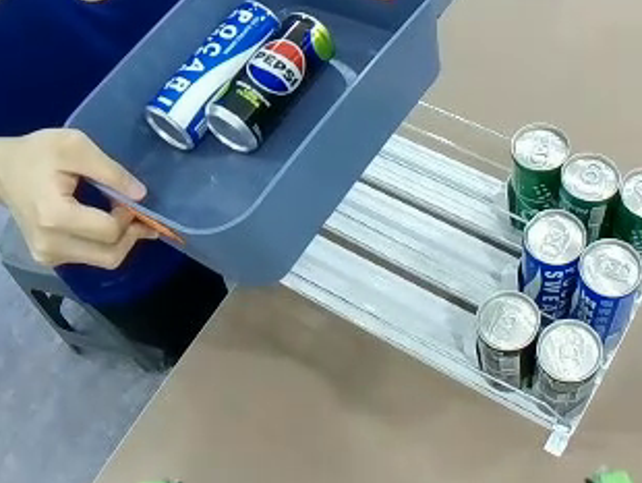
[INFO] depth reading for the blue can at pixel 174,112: 565 mm.
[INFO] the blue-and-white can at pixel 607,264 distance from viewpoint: 577 mm.
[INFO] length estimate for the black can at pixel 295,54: 125 mm.
